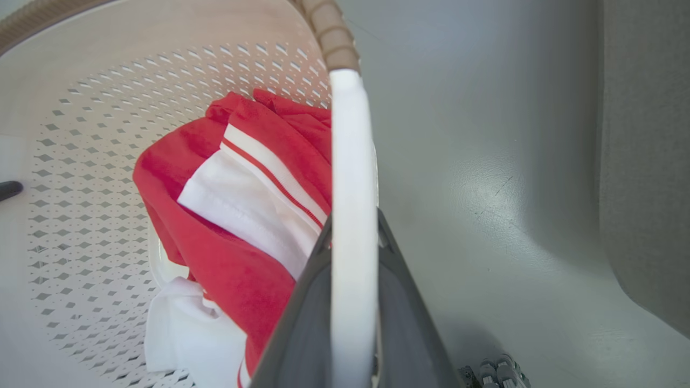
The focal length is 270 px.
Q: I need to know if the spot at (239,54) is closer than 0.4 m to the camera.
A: yes
